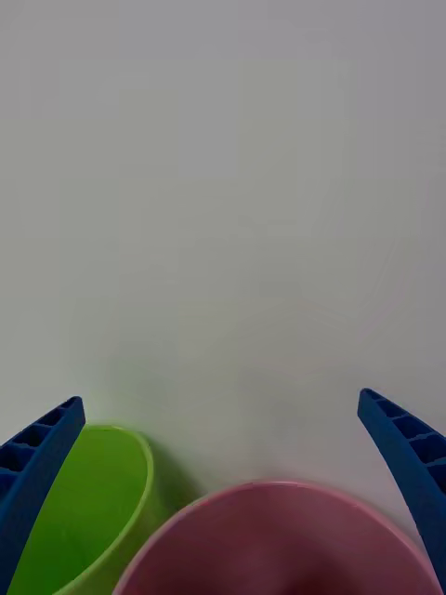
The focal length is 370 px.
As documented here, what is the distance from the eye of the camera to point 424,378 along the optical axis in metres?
0.177

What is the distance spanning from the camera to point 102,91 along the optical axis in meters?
0.214

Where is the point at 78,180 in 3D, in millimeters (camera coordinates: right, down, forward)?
(-98, -83, 253)

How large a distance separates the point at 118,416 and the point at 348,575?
21.9 cm

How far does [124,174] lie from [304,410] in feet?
0.603

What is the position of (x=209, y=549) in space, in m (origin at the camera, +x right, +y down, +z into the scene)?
(-0.006, 0.165, 0.239)

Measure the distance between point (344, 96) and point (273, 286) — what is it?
0.313 ft

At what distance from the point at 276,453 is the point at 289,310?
0.366ft

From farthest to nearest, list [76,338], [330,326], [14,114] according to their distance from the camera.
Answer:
[76,338] → [14,114] → [330,326]

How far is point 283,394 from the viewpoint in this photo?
227 mm

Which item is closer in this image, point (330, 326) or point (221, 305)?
point (330, 326)

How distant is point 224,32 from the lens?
6.55 inches

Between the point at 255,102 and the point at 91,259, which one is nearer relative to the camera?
the point at 255,102

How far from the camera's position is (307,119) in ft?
0.530

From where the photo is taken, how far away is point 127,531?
226 millimetres

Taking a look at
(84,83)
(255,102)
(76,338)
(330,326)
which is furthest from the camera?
(76,338)

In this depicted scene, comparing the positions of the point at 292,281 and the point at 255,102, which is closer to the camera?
the point at 255,102

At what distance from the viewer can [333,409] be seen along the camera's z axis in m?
0.211

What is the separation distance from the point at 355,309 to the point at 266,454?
0.132 m

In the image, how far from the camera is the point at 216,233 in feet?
0.683

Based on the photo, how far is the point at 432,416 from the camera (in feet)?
0.597

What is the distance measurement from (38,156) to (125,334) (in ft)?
0.480

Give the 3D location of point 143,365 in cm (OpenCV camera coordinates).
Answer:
(-6.1, 5.2, 29.3)
